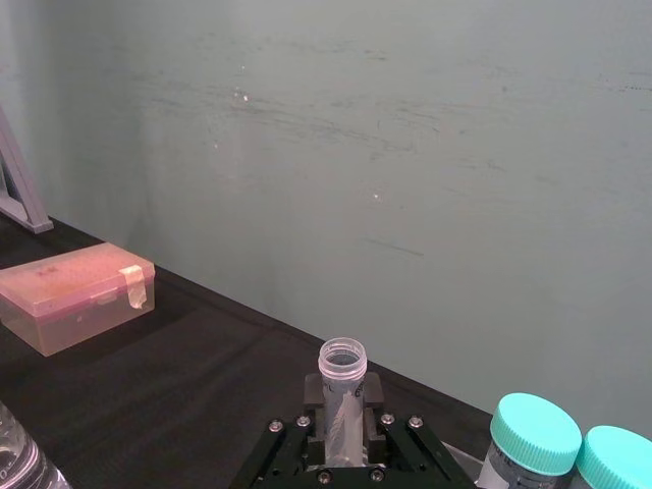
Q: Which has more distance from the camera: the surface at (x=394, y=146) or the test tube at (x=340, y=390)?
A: The surface at (x=394, y=146) is the more distant one.
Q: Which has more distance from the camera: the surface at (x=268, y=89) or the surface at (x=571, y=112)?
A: The surface at (x=268, y=89) is the more distant one.
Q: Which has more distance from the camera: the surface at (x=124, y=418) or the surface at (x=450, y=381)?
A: The surface at (x=450, y=381) is the more distant one.
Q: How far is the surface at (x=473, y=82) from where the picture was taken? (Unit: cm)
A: Maybe 59.3 cm.
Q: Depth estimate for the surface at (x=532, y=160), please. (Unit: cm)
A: Roughly 58.4 cm.
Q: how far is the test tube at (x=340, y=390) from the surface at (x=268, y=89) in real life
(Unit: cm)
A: Roughly 72.8 cm in a straight line.
